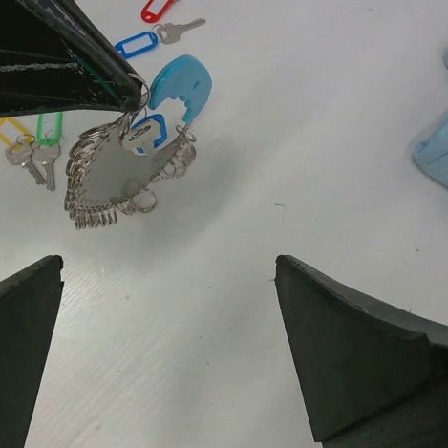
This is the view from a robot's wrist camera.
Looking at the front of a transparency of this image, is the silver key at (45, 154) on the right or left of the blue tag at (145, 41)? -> Left.
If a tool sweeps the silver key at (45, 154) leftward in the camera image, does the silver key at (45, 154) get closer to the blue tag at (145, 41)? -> No.
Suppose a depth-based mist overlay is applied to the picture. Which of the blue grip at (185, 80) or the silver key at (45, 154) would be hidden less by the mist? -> The blue grip.
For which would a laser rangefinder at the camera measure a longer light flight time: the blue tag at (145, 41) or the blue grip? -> The blue tag.
